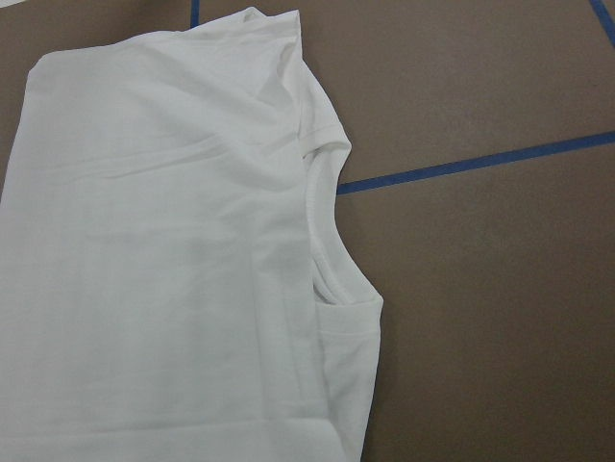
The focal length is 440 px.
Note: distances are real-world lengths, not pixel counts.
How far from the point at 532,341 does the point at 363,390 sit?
11.8 centimetres

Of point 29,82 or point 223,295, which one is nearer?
point 223,295

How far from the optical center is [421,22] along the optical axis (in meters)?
0.440

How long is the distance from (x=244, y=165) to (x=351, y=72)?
0.457ft

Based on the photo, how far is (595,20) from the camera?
397 millimetres

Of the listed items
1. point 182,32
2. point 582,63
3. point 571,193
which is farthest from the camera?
point 182,32

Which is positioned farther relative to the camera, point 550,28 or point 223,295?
point 550,28

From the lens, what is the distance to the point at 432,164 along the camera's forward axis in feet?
1.212

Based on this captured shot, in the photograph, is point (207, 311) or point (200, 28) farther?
point (200, 28)

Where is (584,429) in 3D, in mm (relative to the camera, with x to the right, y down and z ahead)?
(168, 122, 269)

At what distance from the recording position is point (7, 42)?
58.6 cm

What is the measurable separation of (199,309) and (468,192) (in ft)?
0.764

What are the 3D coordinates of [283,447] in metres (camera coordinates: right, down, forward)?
(-0.016, 0.145, 0.296)

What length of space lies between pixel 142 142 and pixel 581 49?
1.370 ft

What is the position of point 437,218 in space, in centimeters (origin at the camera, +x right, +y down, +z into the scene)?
(10.1, -0.9, 34.8)

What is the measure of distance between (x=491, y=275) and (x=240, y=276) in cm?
19.0

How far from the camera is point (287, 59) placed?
45.9 centimetres

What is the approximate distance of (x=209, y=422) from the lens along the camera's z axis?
31.6 cm

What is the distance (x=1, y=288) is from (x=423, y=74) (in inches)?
17.09

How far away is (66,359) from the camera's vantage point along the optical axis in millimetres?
360

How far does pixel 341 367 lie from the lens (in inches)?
12.32

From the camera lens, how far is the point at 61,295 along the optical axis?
15.28 inches

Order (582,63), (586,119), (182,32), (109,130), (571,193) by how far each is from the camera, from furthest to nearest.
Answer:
1. (182,32)
2. (109,130)
3. (582,63)
4. (586,119)
5. (571,193)
